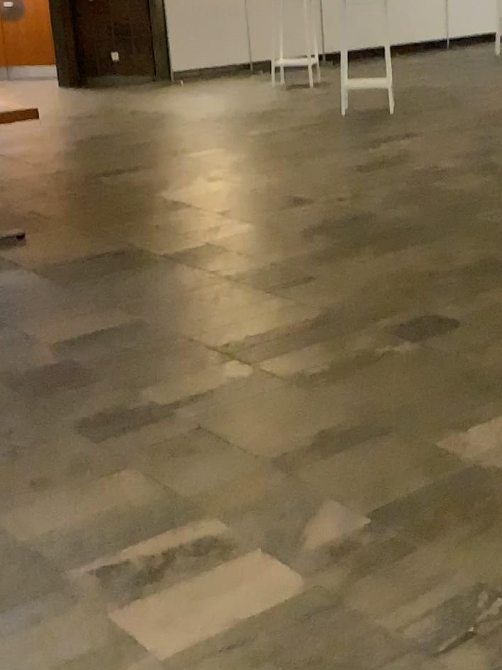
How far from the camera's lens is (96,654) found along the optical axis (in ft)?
8.71

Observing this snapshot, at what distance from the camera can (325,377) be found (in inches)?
161

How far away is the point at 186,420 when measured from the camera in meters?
3.87

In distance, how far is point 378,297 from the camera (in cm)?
483

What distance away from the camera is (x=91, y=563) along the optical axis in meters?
3.04

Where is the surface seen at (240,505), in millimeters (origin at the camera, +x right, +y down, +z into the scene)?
(-28, 481, 3281)

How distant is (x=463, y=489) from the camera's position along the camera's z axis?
3250 mm

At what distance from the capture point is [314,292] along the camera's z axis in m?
4.96

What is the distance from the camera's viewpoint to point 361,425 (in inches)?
146

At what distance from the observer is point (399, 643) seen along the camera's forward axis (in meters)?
2.60
